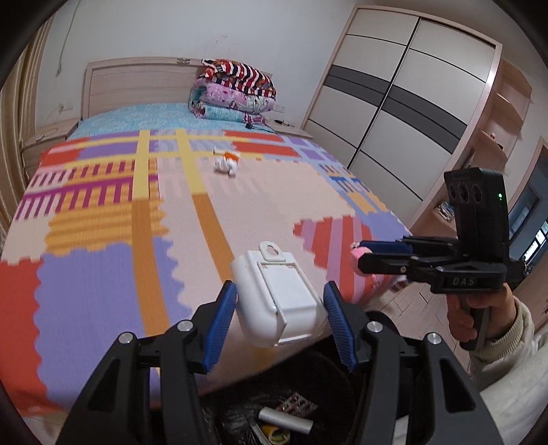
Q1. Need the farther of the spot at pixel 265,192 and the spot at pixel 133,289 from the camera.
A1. spot at pixel 265,192

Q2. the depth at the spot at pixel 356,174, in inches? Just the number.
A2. 76.2

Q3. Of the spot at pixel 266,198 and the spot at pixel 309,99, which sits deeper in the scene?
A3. spot at pixel 309,99

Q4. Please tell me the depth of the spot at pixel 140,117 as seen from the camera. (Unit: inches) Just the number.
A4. 43.0

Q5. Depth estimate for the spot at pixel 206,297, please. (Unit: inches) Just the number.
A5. 7.3

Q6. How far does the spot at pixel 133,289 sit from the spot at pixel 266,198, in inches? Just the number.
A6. 9.4

